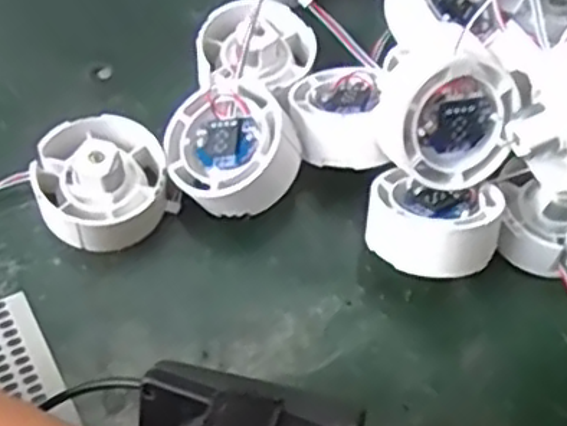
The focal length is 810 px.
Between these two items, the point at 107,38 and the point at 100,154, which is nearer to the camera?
the point at 100,154

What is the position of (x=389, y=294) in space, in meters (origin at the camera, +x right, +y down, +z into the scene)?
(0.046, 0.035, 0.344)

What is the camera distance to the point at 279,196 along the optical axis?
1.131 ft

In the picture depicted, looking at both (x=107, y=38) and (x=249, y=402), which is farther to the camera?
(x=107, y=38)

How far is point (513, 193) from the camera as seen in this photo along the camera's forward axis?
356 millimetres

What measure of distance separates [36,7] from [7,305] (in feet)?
0.56

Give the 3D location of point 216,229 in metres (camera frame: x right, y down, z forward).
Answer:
(-0.029, 0.007, 0.353)

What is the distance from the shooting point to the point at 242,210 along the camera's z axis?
0.34 meters

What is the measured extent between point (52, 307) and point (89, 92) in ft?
0.37

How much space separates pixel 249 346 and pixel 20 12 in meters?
0.22

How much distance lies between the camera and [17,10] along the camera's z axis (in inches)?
16.49

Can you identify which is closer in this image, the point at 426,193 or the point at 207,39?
the point at 426,193

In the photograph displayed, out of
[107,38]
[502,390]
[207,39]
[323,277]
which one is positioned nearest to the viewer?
[502,390]

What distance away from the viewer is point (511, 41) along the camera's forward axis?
1.177 ft

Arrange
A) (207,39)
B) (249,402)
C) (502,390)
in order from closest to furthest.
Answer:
(249,402)
(502,390)
(207,39)

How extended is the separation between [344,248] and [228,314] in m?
0.06

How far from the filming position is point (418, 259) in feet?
1.04

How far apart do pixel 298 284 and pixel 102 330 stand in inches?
3.31

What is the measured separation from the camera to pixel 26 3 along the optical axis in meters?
0.42

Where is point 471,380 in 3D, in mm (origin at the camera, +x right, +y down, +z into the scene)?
(75, 67, 315)

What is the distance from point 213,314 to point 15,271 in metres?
0.09

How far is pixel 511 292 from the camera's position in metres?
0.35

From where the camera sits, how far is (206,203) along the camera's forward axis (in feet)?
1.12
